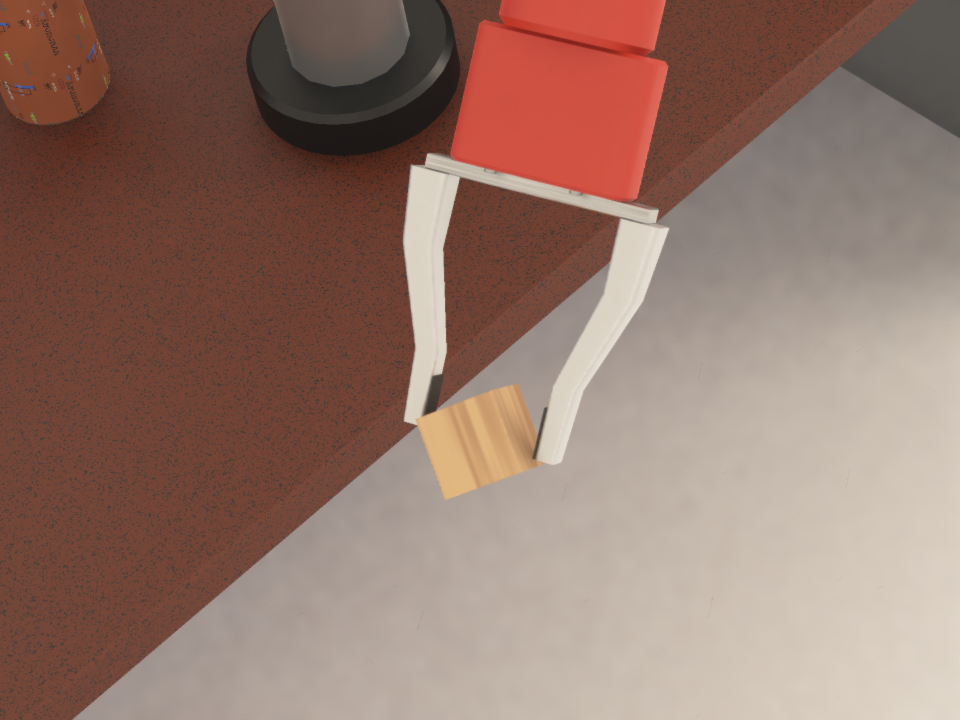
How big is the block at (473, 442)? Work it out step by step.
Real size ≈ 4.2 cm
Edges: (430, 458), (531, 422)
Size in the image = √((531 - 430)² + (458 - 422)²) = 107 px
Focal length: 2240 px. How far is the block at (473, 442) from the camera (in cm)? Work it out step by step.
Depth = focal length × real size / size in the image = 2240 × 4.2 / 107 = 87.9 cm
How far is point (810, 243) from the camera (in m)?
2.004
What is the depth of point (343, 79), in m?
1.290
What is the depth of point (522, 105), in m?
0.820
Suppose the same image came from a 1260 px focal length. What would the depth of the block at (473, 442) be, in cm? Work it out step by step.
Depth = focal length × real size / size in the image = 1260 × 4.2 / 107 = 49.5 cm
